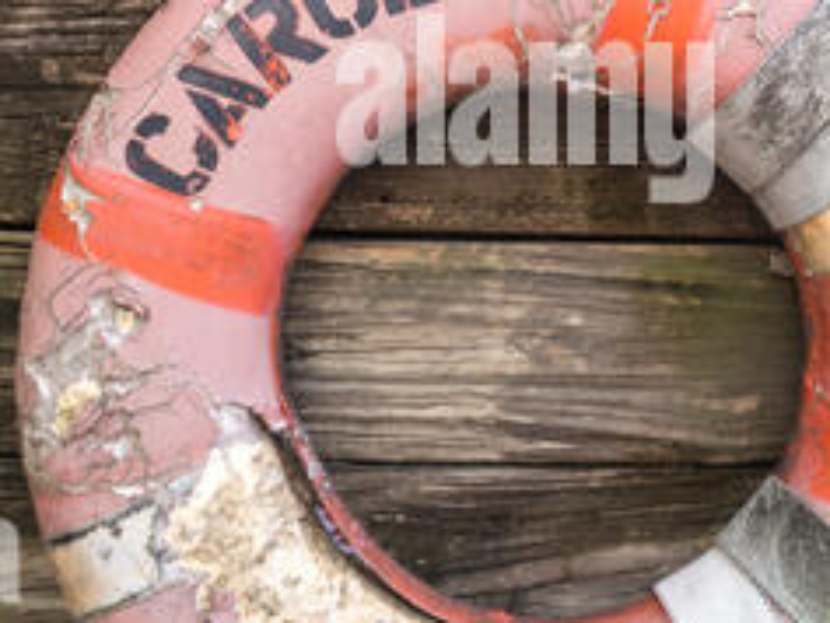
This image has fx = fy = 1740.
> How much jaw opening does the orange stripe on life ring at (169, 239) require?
0.07 m
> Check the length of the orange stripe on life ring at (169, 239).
0.18 m
